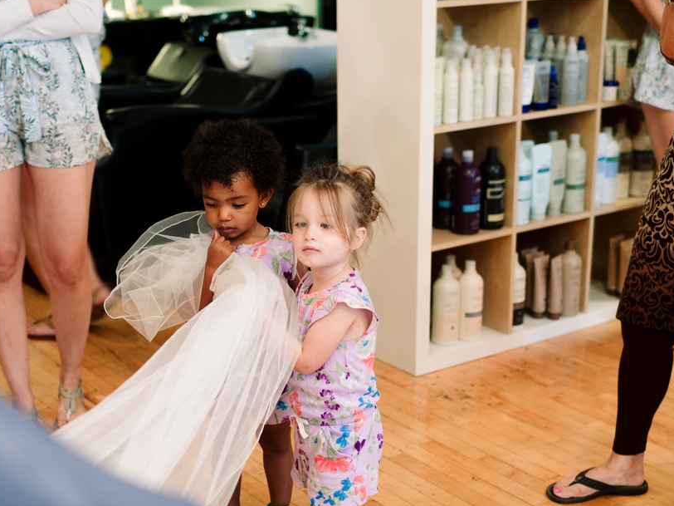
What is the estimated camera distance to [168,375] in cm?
130

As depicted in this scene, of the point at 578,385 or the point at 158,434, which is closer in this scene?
the point at 158,434

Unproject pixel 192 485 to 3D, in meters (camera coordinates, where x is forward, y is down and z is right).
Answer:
(1.28, 0.30, -0.18)

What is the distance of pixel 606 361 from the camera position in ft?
10.6

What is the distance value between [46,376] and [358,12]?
1.43m

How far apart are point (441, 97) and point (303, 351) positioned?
152 centimetres

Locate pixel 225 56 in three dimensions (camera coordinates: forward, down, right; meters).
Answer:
(5.36, -1.01, -0.58)

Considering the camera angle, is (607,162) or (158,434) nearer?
(158,434)

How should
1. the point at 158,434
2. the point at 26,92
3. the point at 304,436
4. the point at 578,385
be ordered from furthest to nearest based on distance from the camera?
the point at 578,385, the point at 26,92, the point at 304,436, the point at 158,434

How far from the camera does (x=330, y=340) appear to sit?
170 cm

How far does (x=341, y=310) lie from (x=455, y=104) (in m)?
1.45

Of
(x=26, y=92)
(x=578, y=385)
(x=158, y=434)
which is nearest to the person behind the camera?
(x=158, y=434)

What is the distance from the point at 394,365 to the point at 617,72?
1200 millimetres

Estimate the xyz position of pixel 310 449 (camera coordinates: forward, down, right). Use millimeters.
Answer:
(1784, 344, -47)

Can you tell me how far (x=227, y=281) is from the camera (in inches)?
63.7

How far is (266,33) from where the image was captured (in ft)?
18.9

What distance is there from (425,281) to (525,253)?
0.54m

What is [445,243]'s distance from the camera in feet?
10.1

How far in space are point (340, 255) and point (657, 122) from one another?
5.97 feet

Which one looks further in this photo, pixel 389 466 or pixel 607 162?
pixel 607 162

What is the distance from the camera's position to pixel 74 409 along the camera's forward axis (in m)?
2.68

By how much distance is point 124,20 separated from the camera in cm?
704

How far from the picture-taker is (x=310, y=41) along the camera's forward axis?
4.95 meters
